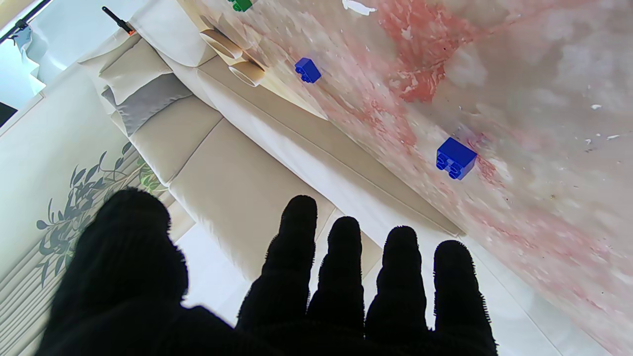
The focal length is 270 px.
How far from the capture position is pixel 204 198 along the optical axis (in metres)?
0.633

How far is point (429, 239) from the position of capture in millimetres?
465

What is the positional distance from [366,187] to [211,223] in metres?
0.357

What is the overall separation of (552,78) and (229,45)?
2.344ft

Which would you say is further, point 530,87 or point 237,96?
point 237,96

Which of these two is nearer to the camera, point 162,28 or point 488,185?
point 488,185

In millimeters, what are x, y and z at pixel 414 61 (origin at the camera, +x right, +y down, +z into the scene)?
(78, -99, 221)

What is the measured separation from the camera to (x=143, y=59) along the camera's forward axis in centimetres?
80.1

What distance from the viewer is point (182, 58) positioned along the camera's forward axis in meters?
0.752

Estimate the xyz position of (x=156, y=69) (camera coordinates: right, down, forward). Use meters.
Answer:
(-0.471, -0.325, 0.773)

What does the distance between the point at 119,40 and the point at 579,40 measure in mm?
1130

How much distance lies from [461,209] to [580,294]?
5.98 inches

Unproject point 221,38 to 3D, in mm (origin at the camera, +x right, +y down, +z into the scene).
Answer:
(-259, -379, 707)

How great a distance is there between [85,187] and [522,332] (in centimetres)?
107.7

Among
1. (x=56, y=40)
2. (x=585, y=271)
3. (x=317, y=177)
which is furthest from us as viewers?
(x=56, y=40)

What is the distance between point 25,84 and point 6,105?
34.7 centimetres

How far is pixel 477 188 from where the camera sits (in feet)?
0.973

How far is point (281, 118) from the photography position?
61.7cm

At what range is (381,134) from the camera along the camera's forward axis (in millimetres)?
394

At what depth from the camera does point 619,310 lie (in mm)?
258

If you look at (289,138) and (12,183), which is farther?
(12,183)

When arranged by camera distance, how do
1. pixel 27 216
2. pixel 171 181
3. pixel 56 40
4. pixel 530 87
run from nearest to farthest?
pixel 530 87 → pixel 171 181 → pixel 27 216 → pixel 56 40

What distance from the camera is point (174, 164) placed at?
67.4 cm
